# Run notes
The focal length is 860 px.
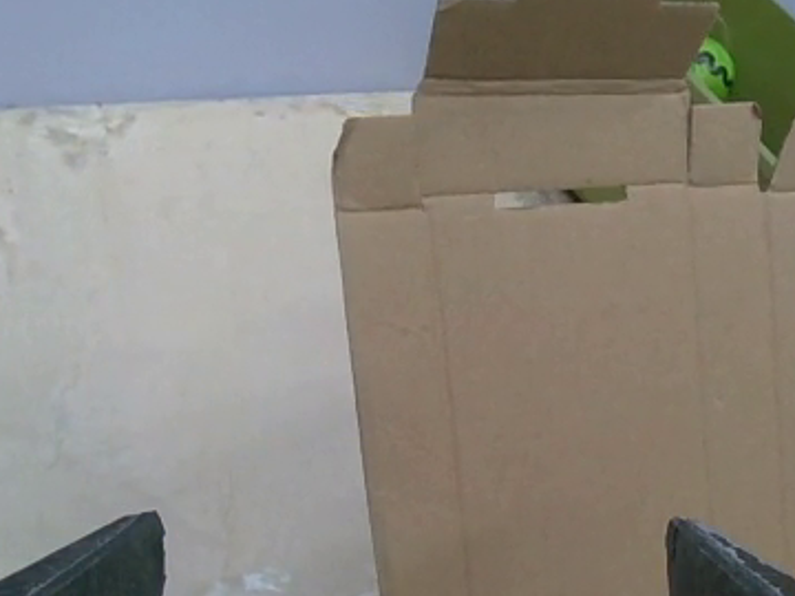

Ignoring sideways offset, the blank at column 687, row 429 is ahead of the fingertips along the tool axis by 7.5cm.
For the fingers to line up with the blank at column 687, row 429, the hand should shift 7.4cm to the right.
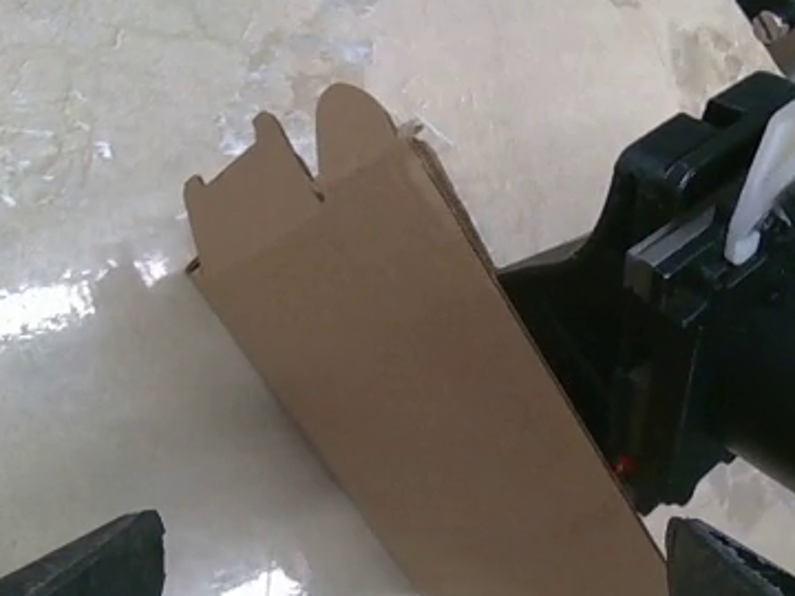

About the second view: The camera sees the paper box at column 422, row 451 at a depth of 22.4cm.
